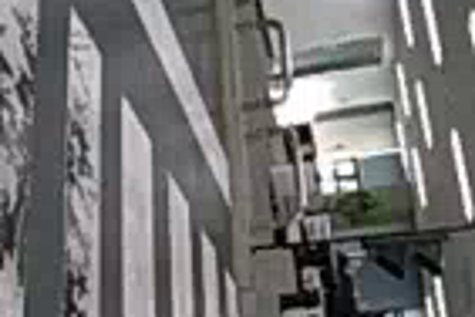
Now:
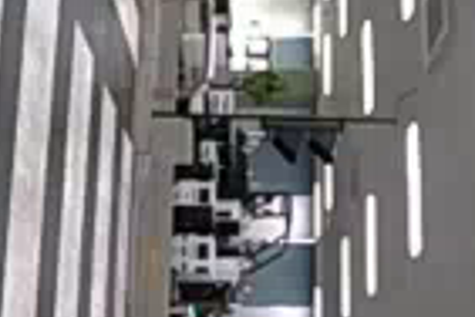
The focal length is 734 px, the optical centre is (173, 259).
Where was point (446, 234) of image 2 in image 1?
out of view
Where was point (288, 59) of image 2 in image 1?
[377, 176]
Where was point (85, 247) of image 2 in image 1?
out of view
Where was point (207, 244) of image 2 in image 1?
out of view
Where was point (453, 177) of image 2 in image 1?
out of view
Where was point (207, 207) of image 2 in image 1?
out of view
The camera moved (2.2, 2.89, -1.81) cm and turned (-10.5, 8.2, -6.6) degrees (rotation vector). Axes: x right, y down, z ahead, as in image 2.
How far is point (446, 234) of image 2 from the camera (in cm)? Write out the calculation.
Match in image 1: out of view, so can't triangulate
Estimated depth: about 581.0 cm
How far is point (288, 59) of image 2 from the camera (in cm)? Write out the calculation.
Match in image 1: (377, 176)
Lens distortion: small
Corrected for the turn = (377, 176) rotated by (10.5, -8.2, 6.6) degrees = (288, 59)
Shift in x = 288 - 288 = 0 px, too small to triangulate
Estimated depth: about 1011.5 cm
